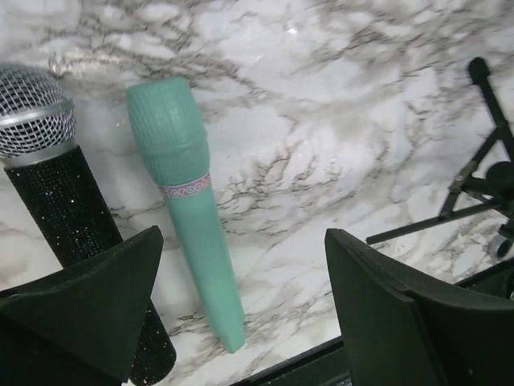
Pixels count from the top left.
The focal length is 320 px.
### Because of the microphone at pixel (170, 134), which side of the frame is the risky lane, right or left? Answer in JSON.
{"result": "left"}

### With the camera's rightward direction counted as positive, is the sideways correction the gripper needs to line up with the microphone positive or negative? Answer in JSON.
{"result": "negative"}

